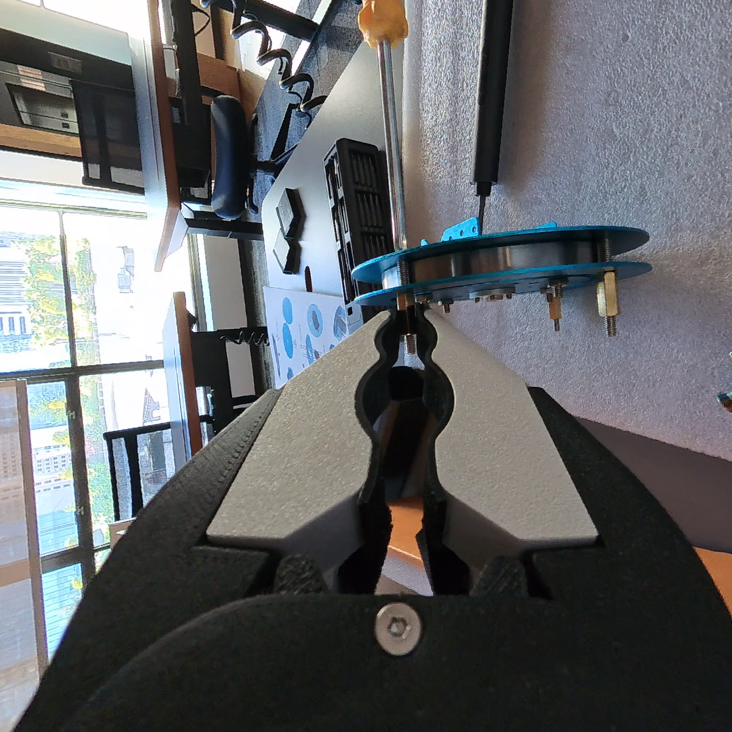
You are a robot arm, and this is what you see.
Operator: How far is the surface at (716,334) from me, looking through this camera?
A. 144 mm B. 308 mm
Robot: A
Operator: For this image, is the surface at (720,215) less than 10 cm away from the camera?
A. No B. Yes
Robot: A
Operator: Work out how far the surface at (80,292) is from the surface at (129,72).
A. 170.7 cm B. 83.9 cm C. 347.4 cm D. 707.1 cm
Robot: A
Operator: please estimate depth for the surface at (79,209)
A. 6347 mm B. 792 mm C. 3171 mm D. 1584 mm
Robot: C
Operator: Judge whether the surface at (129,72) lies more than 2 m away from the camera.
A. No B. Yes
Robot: B
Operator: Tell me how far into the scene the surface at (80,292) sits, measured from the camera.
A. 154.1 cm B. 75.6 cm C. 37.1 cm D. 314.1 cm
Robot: D
